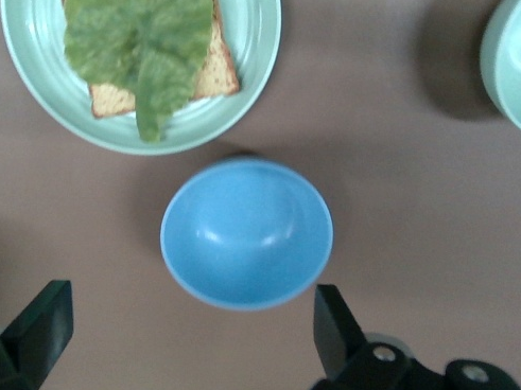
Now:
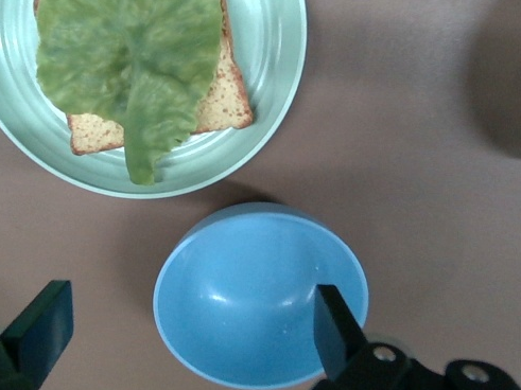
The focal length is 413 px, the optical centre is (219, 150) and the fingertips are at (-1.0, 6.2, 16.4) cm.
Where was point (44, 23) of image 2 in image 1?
[70, 11]
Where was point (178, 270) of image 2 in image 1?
[180, 214]
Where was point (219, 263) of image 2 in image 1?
[213, 207]
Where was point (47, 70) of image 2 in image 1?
[72, 49]
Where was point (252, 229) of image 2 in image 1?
[240, 179]
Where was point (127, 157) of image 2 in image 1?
[138, 120]
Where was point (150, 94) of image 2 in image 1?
[156, 68]
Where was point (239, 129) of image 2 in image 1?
[228, 97]
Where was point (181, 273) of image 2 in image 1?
[182, 217]
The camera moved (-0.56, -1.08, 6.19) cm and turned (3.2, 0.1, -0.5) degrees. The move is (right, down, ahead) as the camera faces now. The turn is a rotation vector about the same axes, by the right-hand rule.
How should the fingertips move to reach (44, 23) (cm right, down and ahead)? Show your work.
Same point in image 1: (70, 11)
Lens distortion: small
Corrected for the turn = (70, 11) rotated by (-3.2, -0.1, 0.5) degrees = (73, 35)
Disparity in x = 73 − 44 = 29 px
Pixels from centre = 73 − 219 = -146 px
Depth = (focal length × move right − pixels from centre × move ahead) ÷ disparity = (413 × (-0.56) − (-146) × 6.19) ÷ 29 = (-231.28 − (-903.74)) ÷ 29 = 672.46 ÷ 29 = 23.2 cm
Right of the camera ≈ -10.0 cm
Down from the camera ≈ -7.2 cm
From the fingertips = (right, down, depth) − fingertips = (-10.0, -7.2, 23.2) − (-1.0, 6.2, 16.4) = (-9.0, -13.4, 6.8) cm
Would closing now pinch that exact spot? no
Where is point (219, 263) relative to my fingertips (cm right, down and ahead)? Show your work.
Same point in image 1: (213, 207)
Lens distortion: small
Corrected for the turn = (213, 207) rotated by (-3.2, -0.1, 0.5) degrees = (212, 231)
Disparity in y = 231 − 263 = -32 px
Pixels from centre = 231 − 150 = 81 px
Depth = (focal length × move down − pixels from centre × move ahead) ÷ disparity = (413 × (-1.08) − 81 × 6.19) ÷ (-32) = (-446.04 − 501.39) ÷ (-32) = -947.43 ÷ (-32) = 29.6 cm
Right of the camera = (x − centre x) × depth ÷ focal length = (219 − 219) × 29.6 ÷ 413 = 0.0 cm
Down from the camera = (y − centre y) × depth ÷ focal length = (263 − 150) × 29.6 ÷ 413 = 8.1 cm
From the fingertips = (right, down, depth) − fingertips = (0.0, 8.1, 29.6) − (-1.0, 6.2, 16.4) = (1.0, 1.9, 13.2) cm
Would closing now pinch that exact spot? no
